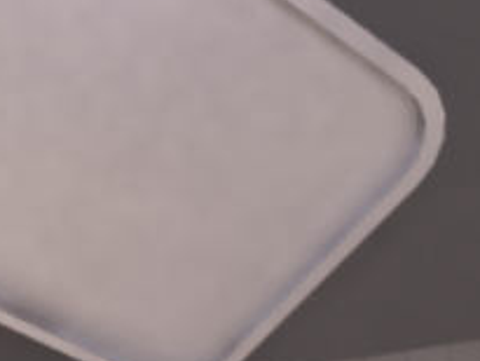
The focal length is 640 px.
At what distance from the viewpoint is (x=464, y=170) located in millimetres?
267

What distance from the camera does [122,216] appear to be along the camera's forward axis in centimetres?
25.1

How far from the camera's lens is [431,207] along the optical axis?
0.273 metres

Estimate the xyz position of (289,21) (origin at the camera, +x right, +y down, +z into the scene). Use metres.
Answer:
(0.014, -0.051, 0.228)

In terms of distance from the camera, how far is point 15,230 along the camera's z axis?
0.810ft

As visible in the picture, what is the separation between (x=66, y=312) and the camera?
10.58 inches

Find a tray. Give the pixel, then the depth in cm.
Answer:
(122, 122), 23.4 cm

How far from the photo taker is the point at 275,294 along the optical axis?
0.914 ft

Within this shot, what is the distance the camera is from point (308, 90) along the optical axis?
0.240m

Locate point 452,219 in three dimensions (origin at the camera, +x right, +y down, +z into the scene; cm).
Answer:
(8.2, 1.7, 27.7)

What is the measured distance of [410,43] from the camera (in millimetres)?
241
